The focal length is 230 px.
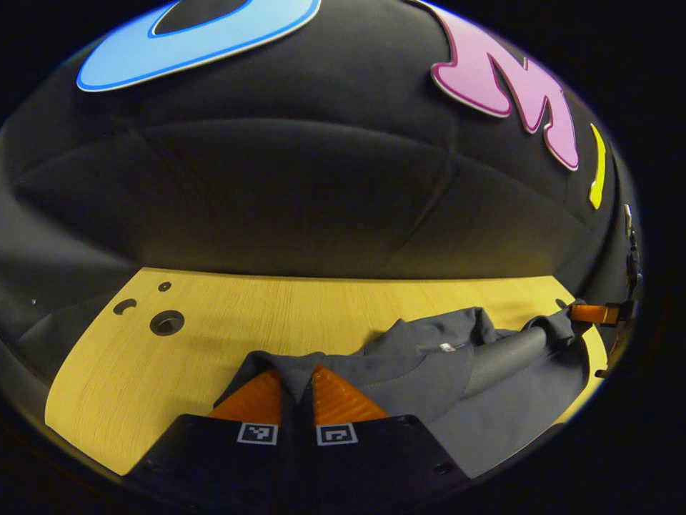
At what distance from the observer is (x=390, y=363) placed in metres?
0.213

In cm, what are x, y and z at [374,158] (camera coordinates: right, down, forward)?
(3.4, -10.7, 20.0)

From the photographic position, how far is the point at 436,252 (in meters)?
0.327

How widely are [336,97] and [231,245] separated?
230 millimetres

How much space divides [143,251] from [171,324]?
5.52 inches

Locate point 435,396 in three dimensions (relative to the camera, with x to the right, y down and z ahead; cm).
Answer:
(10.2, 15.3, 17.7)

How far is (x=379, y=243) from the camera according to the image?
11.85 inches

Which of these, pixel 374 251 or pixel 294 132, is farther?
pixel 374 251

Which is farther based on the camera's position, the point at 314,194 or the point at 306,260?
the point at 306,260

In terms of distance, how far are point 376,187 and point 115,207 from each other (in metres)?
0.320

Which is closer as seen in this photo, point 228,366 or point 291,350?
point 228,366

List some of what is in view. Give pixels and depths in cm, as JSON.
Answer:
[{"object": "wooden tabletop", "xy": [286, 315], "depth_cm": 28.8}]

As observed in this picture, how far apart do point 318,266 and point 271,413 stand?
0.842ft

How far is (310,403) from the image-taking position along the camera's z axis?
0.091 metres

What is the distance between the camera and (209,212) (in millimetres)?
218

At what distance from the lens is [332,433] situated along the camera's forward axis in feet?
0.206

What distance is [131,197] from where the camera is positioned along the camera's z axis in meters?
0.171

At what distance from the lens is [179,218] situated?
21.6cm
